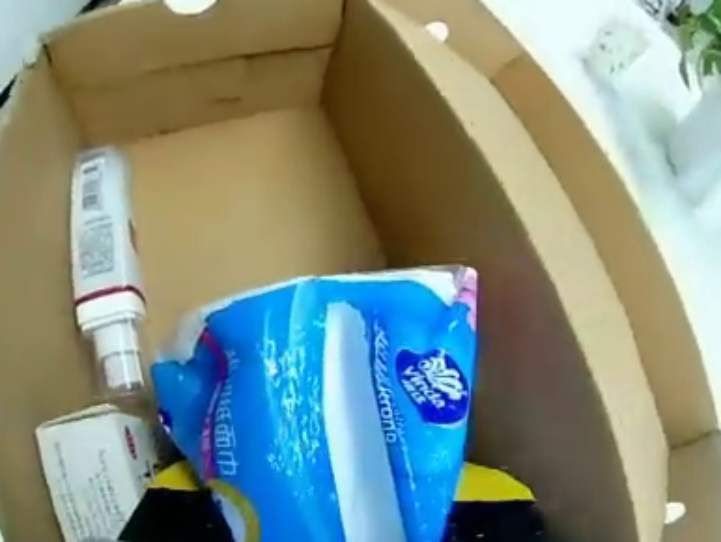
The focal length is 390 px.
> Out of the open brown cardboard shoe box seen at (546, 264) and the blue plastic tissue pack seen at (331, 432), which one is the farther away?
The open brown cardboard shoe box
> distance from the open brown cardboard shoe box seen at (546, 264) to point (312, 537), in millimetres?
94mm
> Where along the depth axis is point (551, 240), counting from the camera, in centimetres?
12.2cm
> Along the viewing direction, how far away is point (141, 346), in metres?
0.137m
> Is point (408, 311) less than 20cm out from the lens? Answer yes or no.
Yes
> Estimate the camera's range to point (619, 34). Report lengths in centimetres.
33.7cm
